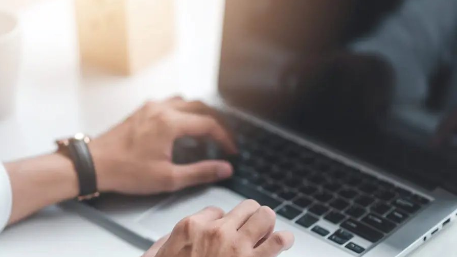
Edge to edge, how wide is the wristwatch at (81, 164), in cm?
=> 1.8 cm.
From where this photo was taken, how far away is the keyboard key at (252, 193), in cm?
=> 82.6 cm.
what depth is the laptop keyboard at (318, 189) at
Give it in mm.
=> 826 mm.
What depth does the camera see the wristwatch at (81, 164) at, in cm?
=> 82.9 cm.
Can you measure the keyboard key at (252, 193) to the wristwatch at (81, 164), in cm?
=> 16.0 cm.
